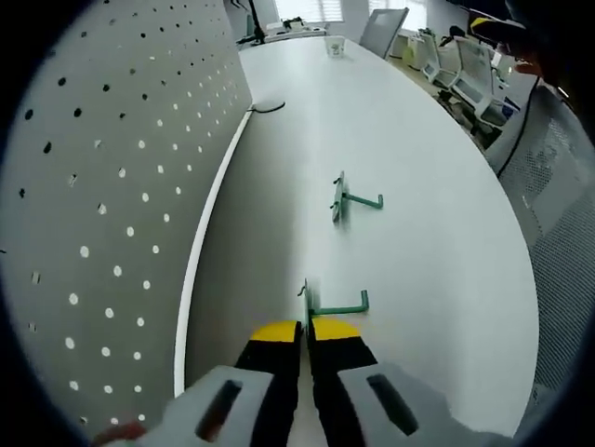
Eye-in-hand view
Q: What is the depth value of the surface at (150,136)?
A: Roughly 95 millimetres from the viewpoint.
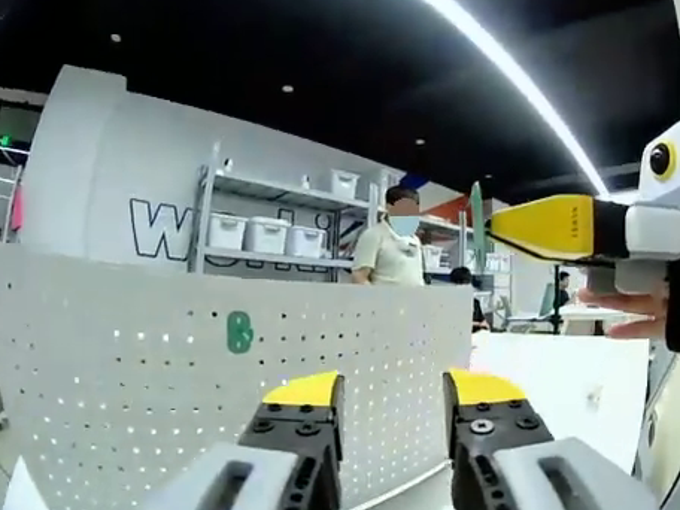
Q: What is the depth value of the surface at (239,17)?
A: Roughly 1582 millimetres from the viewpoint.
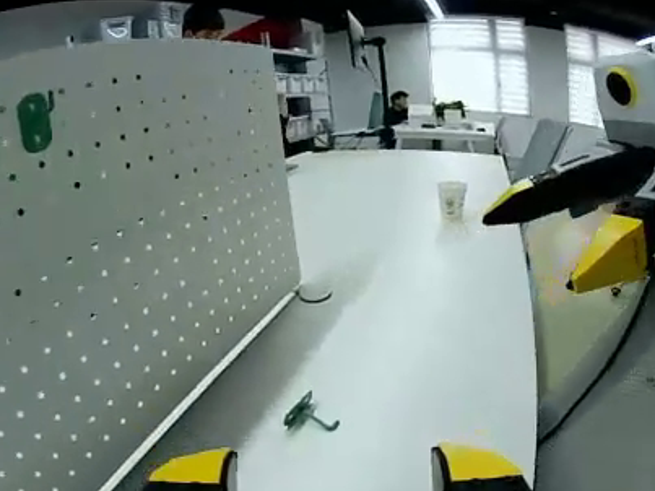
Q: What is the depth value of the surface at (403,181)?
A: Roughly 1159 millimetres from the viewpoint.
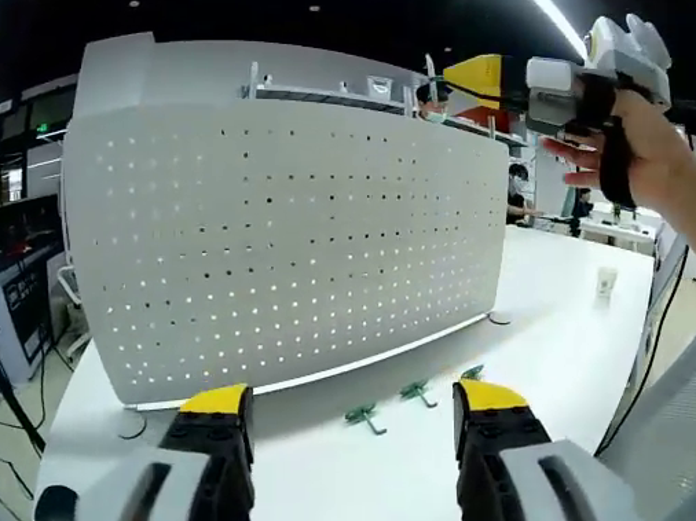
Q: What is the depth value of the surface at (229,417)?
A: Roughly 79 millimetres from the viewpoint.
